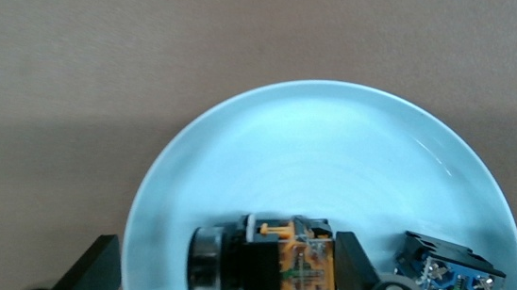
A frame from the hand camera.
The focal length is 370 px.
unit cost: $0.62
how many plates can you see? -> just one
How would the gripper need to translate, in its own coordinates, for its tips to touch the point located at x=264, y=264? Give it in cm. Return JSON. Positive means right and down and forward. -> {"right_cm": 1.5, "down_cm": 0.7, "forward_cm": -0.7}
Does the light blue plate located at x=326, y=137 appear on the left or right relative to the tool tip? Return JSON. -> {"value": "right"}
Does the TCP fall short of the light blue plate located at x=326, y=137 after 3.4 centimeters along its heading? Return JSON. -> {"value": false}
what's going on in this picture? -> a light blue plate sits on a brownish surface, with black, orange and blue mechanical or electronic-looking parts along the bottom of the view.
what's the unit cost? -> the unit cost is $0.62.
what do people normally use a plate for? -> serving or holding food
